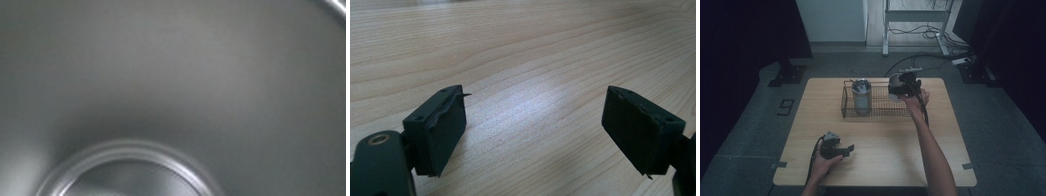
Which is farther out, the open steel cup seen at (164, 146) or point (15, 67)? open steel cup seen at (164, 146)
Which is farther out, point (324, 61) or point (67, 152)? point (67, 152)
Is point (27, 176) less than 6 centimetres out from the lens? No.
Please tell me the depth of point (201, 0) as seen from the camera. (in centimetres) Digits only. 8.9
